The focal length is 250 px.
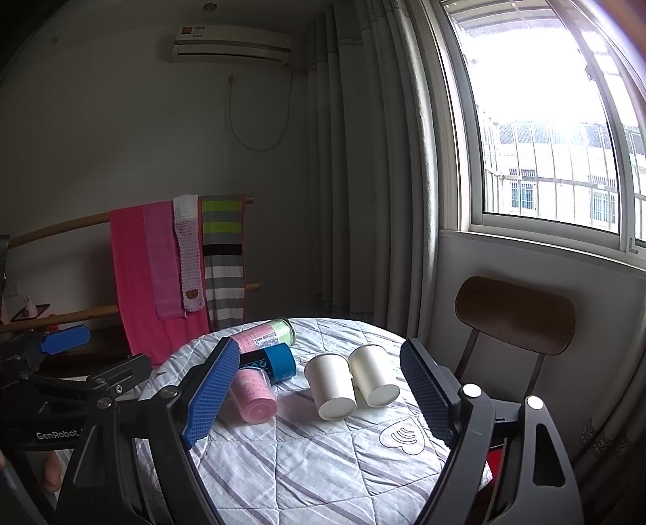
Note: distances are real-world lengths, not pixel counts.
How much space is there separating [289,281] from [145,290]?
2.977 feet

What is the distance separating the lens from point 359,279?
1239 mm

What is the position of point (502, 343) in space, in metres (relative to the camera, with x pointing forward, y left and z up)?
(0.659, -0.632, -0.227)

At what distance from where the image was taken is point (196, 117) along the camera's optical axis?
1172 millimetres

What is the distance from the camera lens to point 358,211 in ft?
3.817

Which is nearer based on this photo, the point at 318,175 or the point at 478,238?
the point at 478,238

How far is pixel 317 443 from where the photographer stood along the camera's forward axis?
0.872 feet

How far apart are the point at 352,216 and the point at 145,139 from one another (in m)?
1.316

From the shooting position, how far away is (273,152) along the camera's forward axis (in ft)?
4.778

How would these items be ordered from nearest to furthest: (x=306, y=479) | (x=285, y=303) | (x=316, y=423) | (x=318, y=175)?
(x=306, y=479) < (x=316, y=423) < (x=318, y=175) < (x=285, y=303)

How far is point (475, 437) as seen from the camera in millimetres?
51

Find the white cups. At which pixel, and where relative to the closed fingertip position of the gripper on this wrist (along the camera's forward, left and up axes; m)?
(331,386), offset (0.183, -0.017, -0.110)

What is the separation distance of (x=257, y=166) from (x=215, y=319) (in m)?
0.952

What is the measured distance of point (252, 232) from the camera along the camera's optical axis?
1.475 m

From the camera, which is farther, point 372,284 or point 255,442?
point 372,284

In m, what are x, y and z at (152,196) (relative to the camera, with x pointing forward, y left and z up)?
(1.151, 0.959, 0.464)

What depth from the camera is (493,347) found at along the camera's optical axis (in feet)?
2.267

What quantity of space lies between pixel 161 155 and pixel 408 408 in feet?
5.302

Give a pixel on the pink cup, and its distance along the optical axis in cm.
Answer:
(254,396), 29.4 cm
